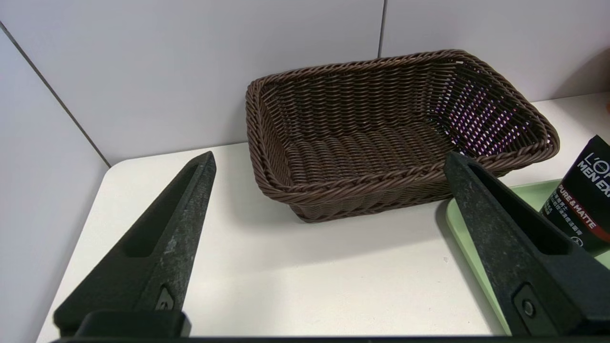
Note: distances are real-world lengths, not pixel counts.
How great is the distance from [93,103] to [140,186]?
0.119 metres

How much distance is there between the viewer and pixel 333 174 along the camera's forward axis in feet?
1.288

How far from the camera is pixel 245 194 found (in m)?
0.396

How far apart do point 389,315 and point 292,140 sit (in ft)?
0.826

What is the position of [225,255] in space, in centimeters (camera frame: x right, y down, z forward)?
(-8.4, 9.5, 33.9)

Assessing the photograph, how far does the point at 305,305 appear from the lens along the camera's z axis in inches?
11.71

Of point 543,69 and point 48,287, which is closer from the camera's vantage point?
point 48,287

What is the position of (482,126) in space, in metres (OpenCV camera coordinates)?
(0.221, -0.053, 0.373)

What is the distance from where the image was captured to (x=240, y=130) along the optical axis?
45.0 cm

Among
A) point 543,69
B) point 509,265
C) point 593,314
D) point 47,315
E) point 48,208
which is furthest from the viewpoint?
point 543,69

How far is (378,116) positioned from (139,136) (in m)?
0.340

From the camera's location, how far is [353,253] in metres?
0.330

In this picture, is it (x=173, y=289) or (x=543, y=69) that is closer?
(x=173, y=289)

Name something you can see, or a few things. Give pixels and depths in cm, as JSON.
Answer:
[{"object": "tube", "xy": [584, 195], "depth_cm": 25.0}]

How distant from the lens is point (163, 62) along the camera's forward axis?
364 millimetres

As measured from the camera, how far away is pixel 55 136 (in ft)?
1.199

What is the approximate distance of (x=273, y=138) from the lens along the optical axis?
38.0 cm

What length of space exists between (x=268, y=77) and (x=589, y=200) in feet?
1.114
